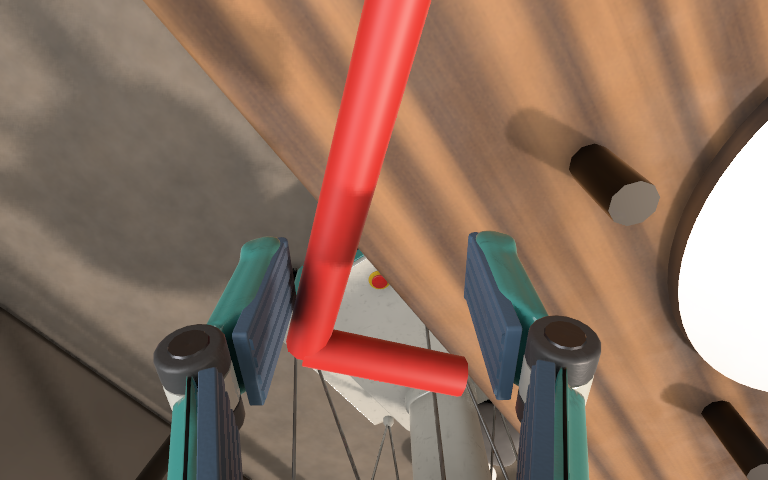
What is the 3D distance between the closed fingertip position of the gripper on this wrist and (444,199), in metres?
0.131

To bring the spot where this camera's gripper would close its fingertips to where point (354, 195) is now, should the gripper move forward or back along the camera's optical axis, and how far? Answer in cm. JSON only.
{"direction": "back", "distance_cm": 1.8}

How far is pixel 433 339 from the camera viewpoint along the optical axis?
1.052 m

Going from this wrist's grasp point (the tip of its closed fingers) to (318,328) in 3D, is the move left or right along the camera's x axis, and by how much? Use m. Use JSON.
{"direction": "left", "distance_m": 0.019}

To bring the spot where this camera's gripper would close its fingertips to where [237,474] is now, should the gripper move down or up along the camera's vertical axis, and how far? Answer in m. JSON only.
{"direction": "down", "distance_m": 0.031}

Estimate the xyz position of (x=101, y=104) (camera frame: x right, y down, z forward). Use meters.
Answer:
(-0.614, -0.295, 0.998)

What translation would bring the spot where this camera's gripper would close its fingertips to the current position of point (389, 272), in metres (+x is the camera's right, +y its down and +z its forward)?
(0.005, 0.005, 0.145)

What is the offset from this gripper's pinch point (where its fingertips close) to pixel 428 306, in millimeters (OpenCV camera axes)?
(30, 28, 158)

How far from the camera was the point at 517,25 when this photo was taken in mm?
212

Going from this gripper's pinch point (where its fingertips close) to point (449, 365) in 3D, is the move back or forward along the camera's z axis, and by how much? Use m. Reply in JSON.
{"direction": "forward", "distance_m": 0.020}

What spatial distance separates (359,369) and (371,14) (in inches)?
4.13

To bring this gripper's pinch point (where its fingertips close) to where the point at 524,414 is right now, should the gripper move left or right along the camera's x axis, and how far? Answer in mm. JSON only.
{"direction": "right", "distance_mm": 32}

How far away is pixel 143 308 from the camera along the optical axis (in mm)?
1281

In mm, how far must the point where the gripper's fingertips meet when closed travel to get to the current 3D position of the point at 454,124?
129

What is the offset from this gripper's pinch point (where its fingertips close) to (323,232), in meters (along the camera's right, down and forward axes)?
(-0.015, -0.017, -0.011)

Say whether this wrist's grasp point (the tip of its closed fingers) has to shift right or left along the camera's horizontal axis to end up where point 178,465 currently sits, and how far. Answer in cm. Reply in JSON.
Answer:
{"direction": "left", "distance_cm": 3.6}

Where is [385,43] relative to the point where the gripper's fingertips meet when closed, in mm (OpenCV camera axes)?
(2, -57, -37)

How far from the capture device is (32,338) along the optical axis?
4.210 feet
